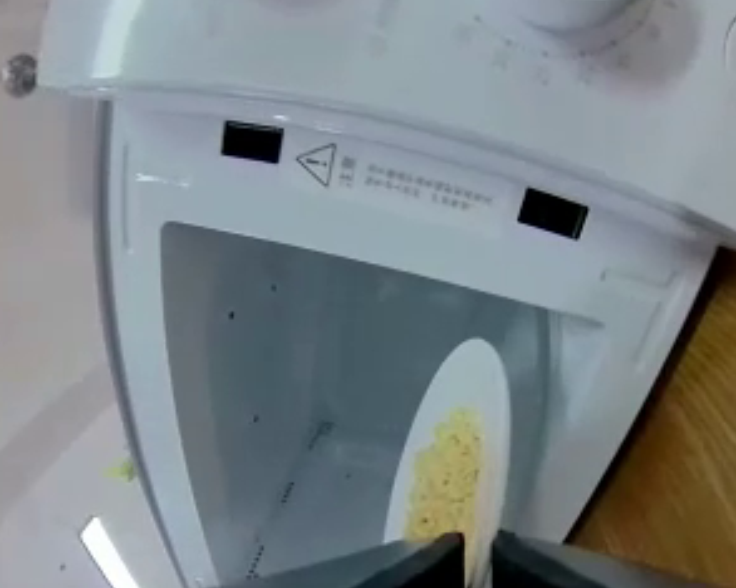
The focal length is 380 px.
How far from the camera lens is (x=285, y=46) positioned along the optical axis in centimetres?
8.6

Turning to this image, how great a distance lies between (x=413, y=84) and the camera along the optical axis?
0.270 ft

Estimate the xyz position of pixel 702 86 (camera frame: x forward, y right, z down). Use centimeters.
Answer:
(6.1, 7.2, -5.2)

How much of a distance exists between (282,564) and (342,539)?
6.4cm

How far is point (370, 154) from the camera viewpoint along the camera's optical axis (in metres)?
0.118

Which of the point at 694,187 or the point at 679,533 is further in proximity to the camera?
the point at 679,533

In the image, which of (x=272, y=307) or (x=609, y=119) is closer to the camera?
(x=609, y=119)

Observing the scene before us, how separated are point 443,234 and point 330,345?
0.325m

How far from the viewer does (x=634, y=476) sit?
0.137m

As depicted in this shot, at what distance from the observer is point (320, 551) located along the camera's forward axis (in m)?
0.299

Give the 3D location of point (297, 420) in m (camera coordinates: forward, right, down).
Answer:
(0.396, -0.078, 0.131)

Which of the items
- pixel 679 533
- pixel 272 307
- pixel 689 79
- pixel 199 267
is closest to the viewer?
pixel 689 79

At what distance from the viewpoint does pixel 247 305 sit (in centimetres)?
28.2

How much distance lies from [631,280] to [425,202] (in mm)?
75

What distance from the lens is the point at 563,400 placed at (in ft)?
0.462

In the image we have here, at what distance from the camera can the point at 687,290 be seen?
0.341 feet

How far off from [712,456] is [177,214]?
0.218 meters
